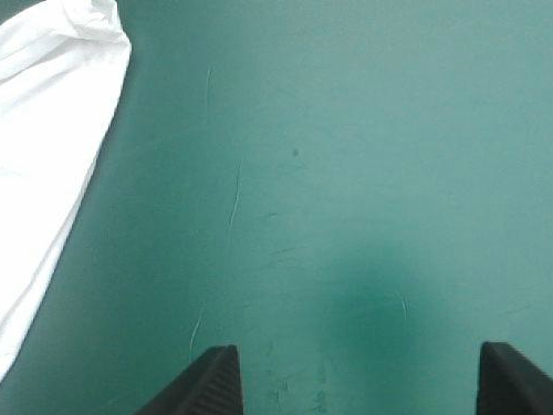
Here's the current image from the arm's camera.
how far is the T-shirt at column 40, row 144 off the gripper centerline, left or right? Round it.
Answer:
For the T-shirt at column 40, row 144: 17 cm left.
